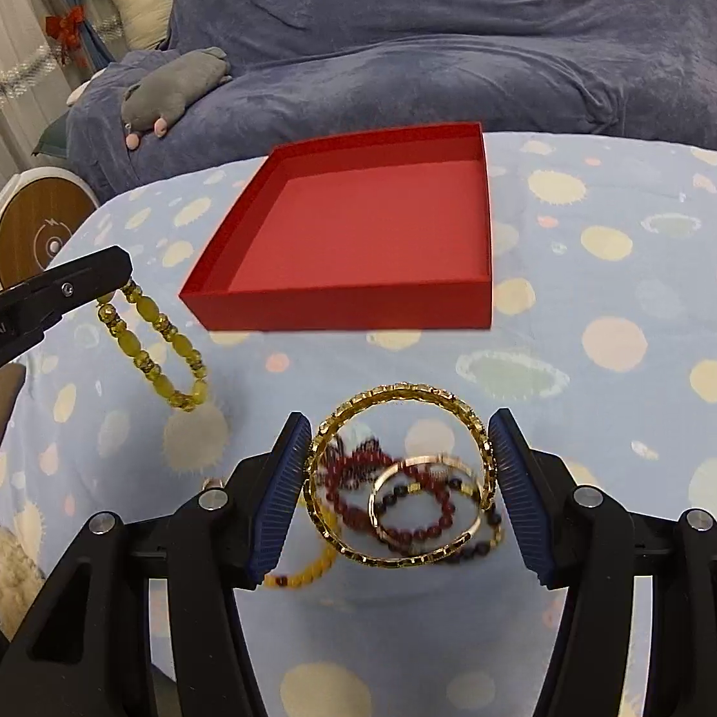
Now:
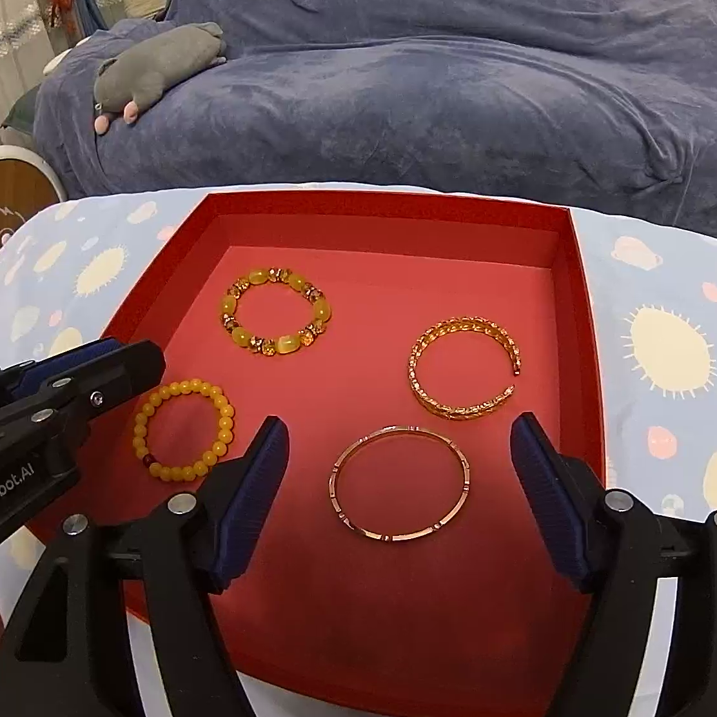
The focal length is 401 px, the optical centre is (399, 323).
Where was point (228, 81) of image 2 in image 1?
[242, 94]
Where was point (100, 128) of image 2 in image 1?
[131, 144]
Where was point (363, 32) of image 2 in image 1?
[348, 41]
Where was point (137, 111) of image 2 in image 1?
[166, 125]
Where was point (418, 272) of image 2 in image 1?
[404, 172]
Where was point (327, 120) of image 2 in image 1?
[330, 114]
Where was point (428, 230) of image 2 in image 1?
[406, 149]
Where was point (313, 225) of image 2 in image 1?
[341, 156]
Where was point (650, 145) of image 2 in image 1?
[587, 97]
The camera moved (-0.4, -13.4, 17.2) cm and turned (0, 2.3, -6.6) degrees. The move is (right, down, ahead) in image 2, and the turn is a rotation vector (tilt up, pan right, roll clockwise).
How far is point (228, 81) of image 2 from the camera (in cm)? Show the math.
Same point in image 1: (242, 94)
Lens distortion: too large to triangulate
Depth by eye: about 75.6 cm
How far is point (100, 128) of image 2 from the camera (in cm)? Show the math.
Same point in image 1: (131, 144)
Lens distortion: too large to triangulate
Depth by eye: about 74.3 cm
